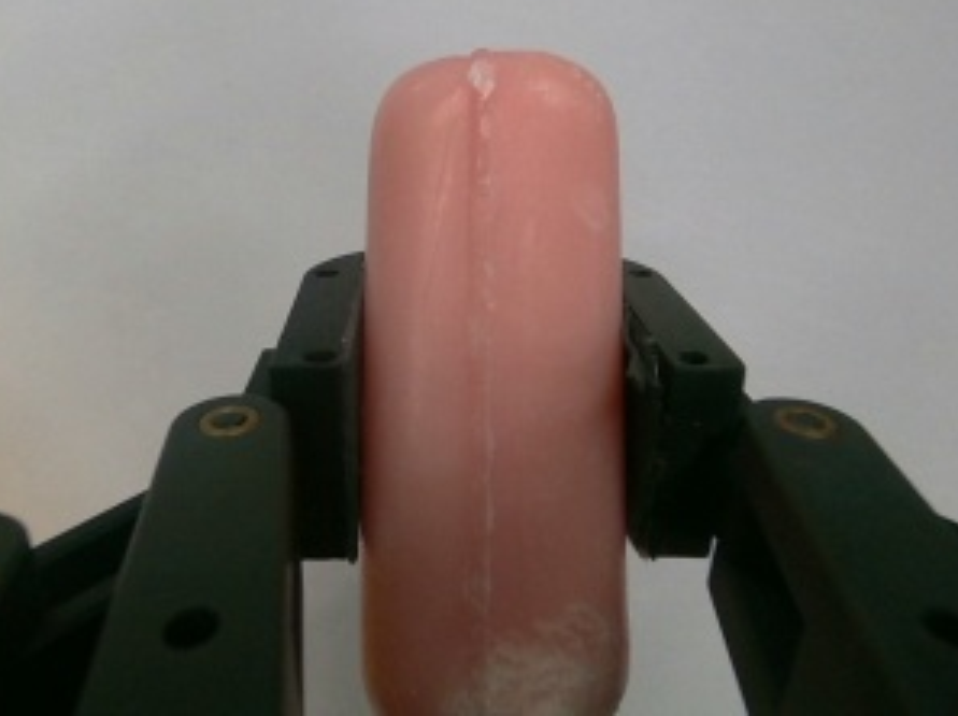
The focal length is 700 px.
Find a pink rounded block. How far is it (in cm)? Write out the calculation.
Pixel: (491, 491)
Edges: (366, 383), (620, 383)
Size in pixels = 620 − 366 = 254 px
Actual size ≈ 3.2 cm
Depth = focal length × actual size ÷ size in pixels = 700 × 3.2 ÷ 254 = 8.8 cm
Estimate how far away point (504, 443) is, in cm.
8.1
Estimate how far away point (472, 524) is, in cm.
8.1
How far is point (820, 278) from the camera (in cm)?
20.4
